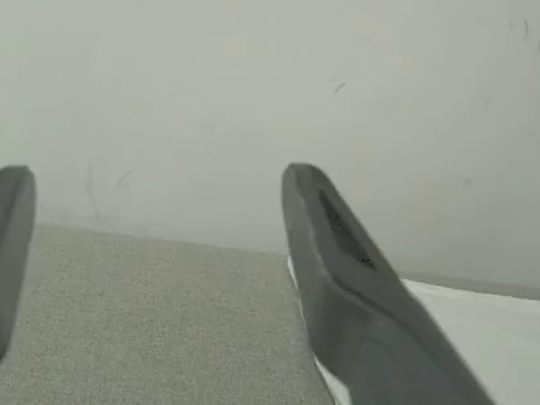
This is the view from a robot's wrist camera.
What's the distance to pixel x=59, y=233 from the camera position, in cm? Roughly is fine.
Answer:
Looks like 52 cm.
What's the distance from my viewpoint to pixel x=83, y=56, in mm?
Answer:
It's roughly 589 mm from the lens.
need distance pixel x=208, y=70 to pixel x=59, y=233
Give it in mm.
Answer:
~210 mm
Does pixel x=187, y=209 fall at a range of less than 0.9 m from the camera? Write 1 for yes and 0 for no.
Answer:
1
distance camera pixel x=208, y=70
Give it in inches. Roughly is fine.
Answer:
24 in from the camera.
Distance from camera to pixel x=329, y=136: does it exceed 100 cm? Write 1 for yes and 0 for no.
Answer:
0
